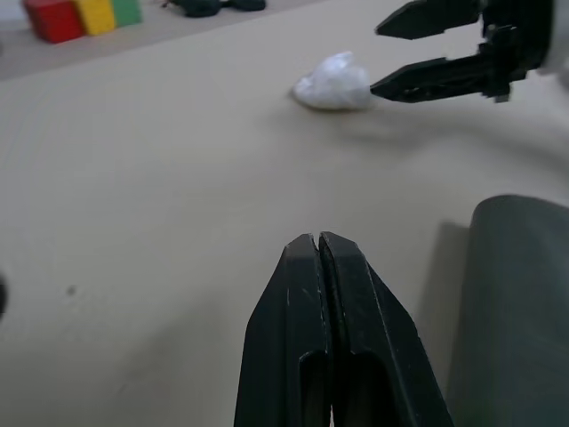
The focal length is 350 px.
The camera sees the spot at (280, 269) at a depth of 3.0 in.
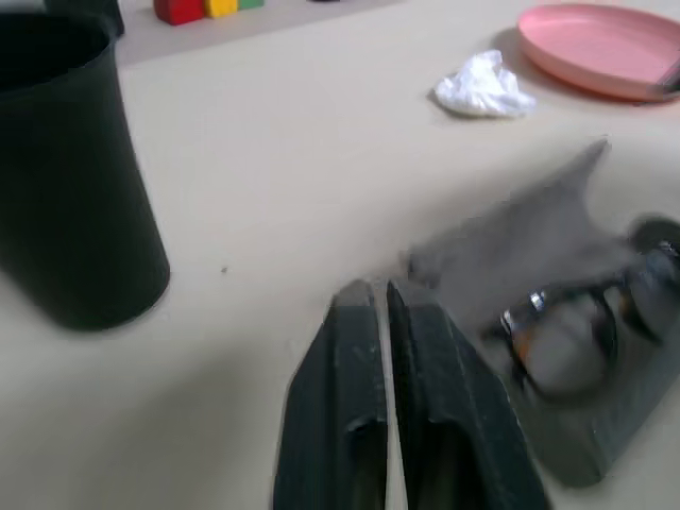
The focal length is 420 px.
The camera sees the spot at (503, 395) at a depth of 2.5 in.
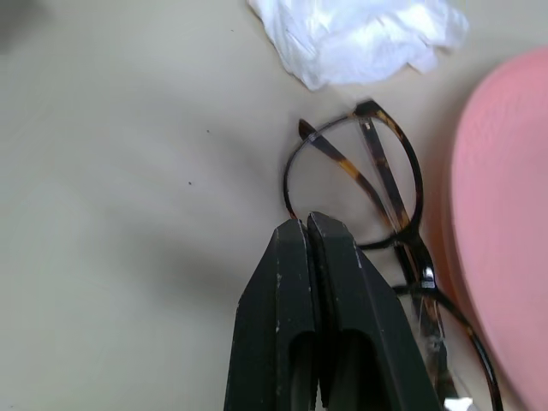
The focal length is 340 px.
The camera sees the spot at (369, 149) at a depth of 6.0 in.
